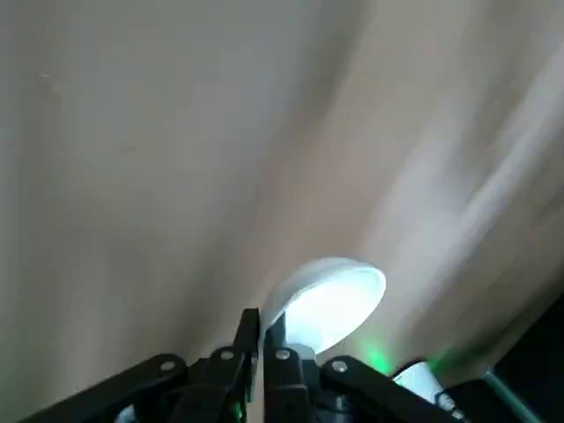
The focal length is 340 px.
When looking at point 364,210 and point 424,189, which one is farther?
point 424,189

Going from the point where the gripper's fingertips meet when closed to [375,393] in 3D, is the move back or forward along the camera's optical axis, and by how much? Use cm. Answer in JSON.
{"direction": "back", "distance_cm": 6.7}

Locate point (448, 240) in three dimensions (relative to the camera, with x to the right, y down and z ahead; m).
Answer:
(0.320, 0.046, 0.658)

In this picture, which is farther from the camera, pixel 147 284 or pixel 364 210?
pixel 364 210

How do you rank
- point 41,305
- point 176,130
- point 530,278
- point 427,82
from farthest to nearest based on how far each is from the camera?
point 530,278 > point 427,82 > point 41,305 > point 176,130

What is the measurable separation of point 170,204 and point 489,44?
43.8 cm

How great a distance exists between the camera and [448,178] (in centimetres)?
54.8

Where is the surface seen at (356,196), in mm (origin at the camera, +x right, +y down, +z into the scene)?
(102, -27, 479)

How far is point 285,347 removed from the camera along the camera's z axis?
0.365ft

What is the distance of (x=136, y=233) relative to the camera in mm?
365

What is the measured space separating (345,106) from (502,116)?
11.76 inches

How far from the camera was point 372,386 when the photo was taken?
0.302ft

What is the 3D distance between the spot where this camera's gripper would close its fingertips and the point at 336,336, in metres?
0.04

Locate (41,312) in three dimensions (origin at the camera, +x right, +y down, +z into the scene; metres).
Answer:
(-0.263, 0.105, 0.369)

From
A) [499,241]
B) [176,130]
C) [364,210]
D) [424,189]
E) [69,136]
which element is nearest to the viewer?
[69,136]

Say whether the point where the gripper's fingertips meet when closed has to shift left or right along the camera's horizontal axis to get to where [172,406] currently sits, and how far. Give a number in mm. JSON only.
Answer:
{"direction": "left", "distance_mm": 17}

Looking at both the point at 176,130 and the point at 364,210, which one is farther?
the point at 364,210

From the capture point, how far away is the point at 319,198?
1.481 ft

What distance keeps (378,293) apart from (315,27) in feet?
0.90

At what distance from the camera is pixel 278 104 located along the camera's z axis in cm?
35.4

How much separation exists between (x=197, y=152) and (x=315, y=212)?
0.606 ft

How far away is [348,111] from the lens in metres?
0.40

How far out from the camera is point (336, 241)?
1.688 feet

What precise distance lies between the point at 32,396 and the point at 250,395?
460 millimetres

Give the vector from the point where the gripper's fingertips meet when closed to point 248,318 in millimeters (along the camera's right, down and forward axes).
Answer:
(-6, -9, -18)

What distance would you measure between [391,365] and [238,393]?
90.2 cm

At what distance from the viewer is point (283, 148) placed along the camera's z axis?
0.39 metres
